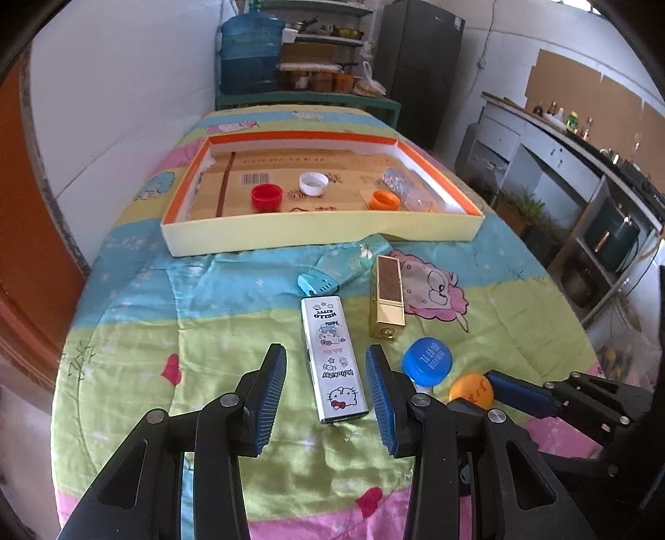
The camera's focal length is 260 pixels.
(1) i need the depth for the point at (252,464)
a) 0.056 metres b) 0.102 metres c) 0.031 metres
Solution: b)
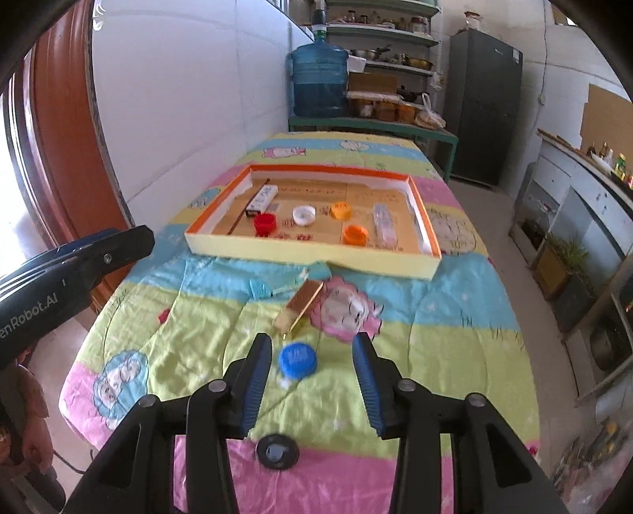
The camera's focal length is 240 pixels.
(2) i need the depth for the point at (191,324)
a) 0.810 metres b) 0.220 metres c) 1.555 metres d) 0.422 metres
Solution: b)
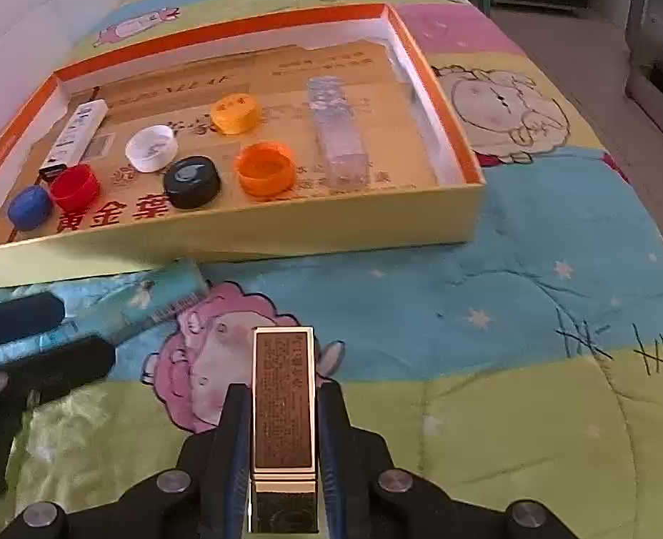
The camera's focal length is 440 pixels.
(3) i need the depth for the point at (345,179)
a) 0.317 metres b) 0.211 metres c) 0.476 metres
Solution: b)
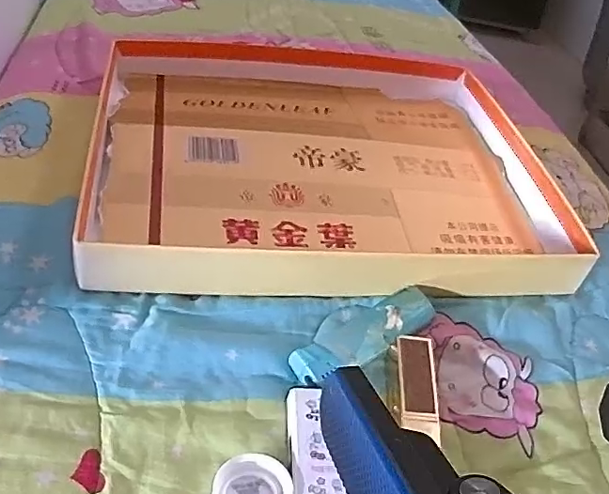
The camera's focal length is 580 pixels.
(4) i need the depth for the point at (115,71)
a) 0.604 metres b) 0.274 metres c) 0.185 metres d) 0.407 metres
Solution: d)
